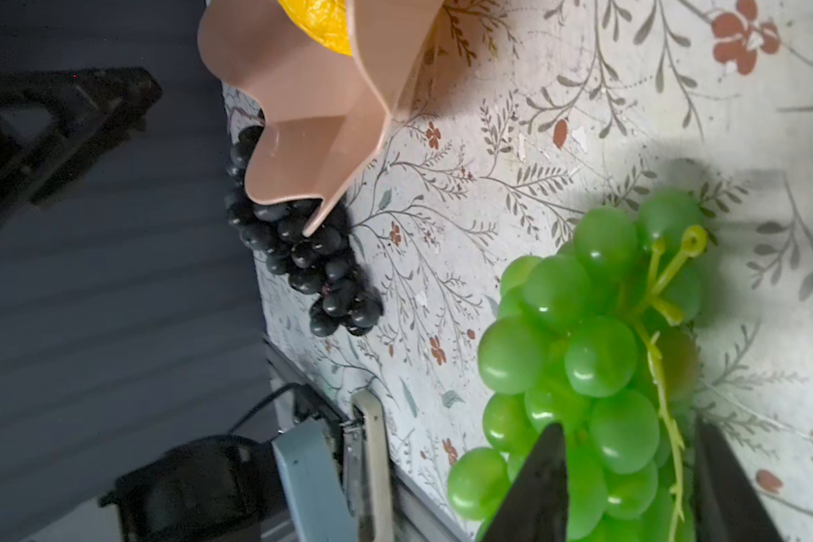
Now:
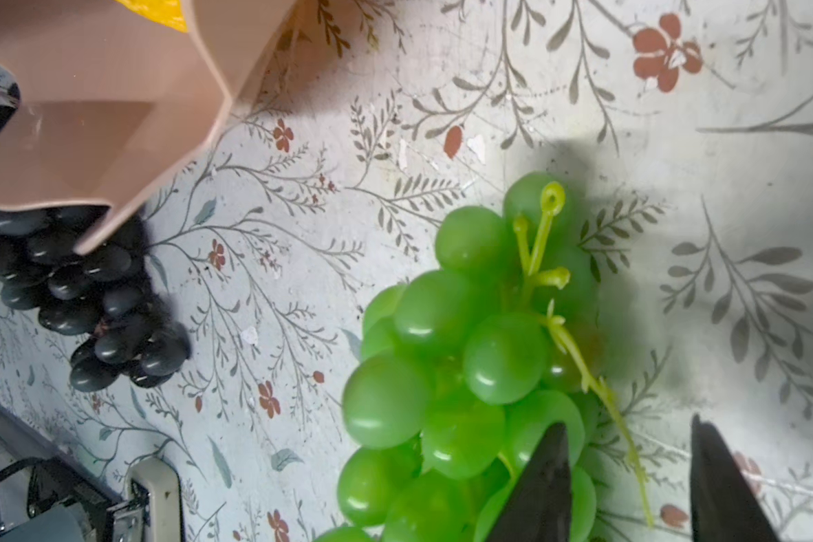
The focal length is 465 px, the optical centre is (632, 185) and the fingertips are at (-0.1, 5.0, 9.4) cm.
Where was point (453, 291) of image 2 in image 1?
[570, 277]
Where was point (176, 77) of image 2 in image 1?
[357, 95]
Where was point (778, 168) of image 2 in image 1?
out of view
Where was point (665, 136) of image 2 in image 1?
[746, 118]
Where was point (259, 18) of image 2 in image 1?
[406, 42]
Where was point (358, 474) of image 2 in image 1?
[495, 412]
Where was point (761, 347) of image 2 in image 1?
out of view
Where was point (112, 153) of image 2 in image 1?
[322, 157]
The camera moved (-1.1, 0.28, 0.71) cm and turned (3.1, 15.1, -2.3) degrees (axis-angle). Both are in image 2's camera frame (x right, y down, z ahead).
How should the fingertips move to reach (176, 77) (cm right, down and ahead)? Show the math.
In image 1: (357, 95)
Lens distortion: small, but non-square pixels can throw off triangulation
Depth by eye ≈ 19.7 cm
Right of the camera ≈ -19.4 cm
Down from the camera ≈ -4.3 cm
From the fingertips = (right, down, depth) - fingertips = (-19.4, -4.3, 19.7) - (-0.1, 5.0, 9.4) = (-19.3, -9.3, 10.3) cm
Between the fingers? no
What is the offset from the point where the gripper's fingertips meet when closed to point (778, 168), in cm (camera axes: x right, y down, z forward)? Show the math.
In image 1: out of view, so can't triangulate
Depth by eye ≈ 11.0 cm
Right of the camera = (x - centre x) * depth / focal length = (778 - 632) * 11.0 / 465 = 3.5 cm
Down from the camera = (y - centre y) * depth / focal length = (168 - 185) * 11.0 / 465 = -0.4 cm
From the fingertips = (right, down, depth) - fingertips = (3.5, -0.4, 11.0) - (-0.1, 5.0, 9.4) = (3.6, -5.4, 1.6) cm
Between the fingers? no
